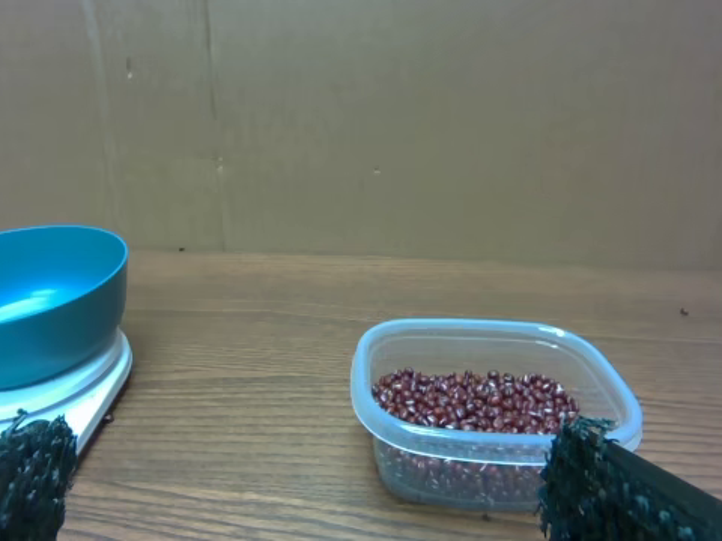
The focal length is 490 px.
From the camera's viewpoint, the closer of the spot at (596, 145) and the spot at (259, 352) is the spot at (259, 352).
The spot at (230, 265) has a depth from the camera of 59.3 centimetres.
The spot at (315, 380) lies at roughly 40.1 centimetres from the camera.
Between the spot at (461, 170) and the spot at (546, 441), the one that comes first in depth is the spot at (546, 441).
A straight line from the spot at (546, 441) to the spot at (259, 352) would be 25.6 centimetres long.
